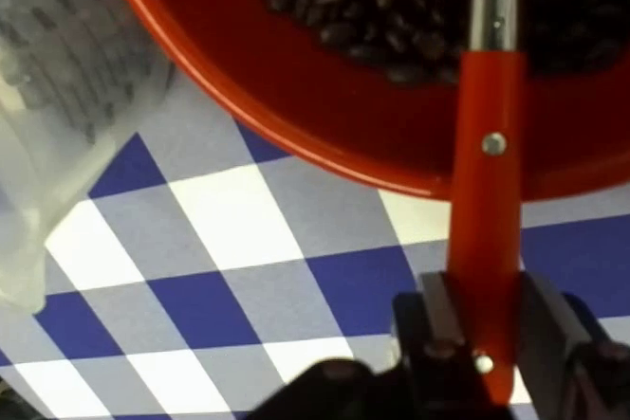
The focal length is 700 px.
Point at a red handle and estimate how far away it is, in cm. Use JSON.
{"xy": [486, 192], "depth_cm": 15.3}
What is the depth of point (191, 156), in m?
0.256
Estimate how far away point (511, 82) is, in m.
0.152
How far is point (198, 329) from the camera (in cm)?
31.8
